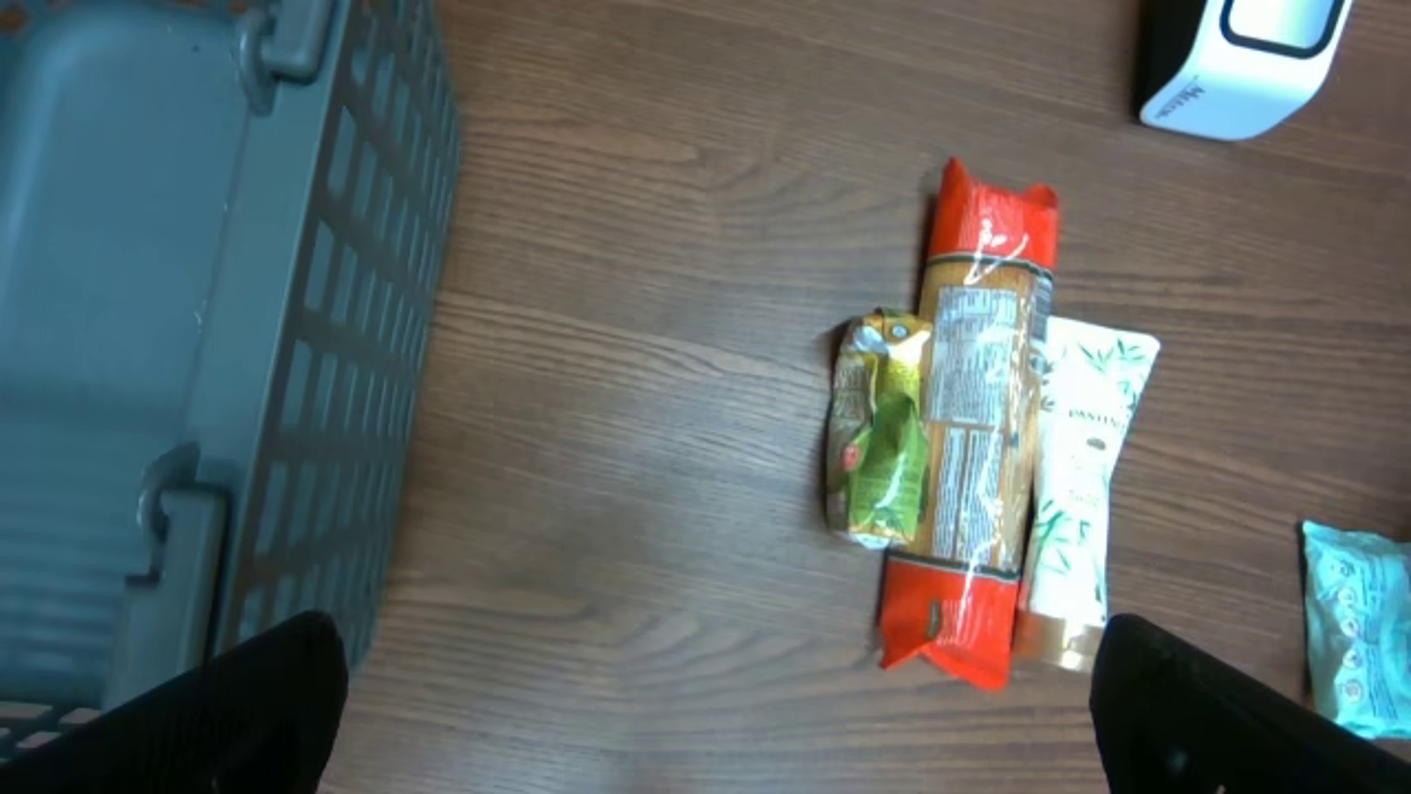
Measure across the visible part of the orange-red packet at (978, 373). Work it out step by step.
Actual size ≈ 28.0 cm
Edges: (941, 666), (1001, 191)
Size in the image = √((1001 − 941)² + (666 − 191)²) = 479 px
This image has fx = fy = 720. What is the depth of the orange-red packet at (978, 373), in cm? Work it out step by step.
Distance = focal length × actual size ÷ size in the image = 720 × 28.0 ÷ 479 = 42.1 cm
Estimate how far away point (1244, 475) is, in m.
0.47
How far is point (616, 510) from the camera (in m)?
0.43
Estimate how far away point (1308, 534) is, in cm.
46.6
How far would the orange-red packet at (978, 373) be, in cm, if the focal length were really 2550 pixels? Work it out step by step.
Distance = focal length × actual size ÷ size in the image = 2550 × 28.0 ÷ 479 = 149.1 cm
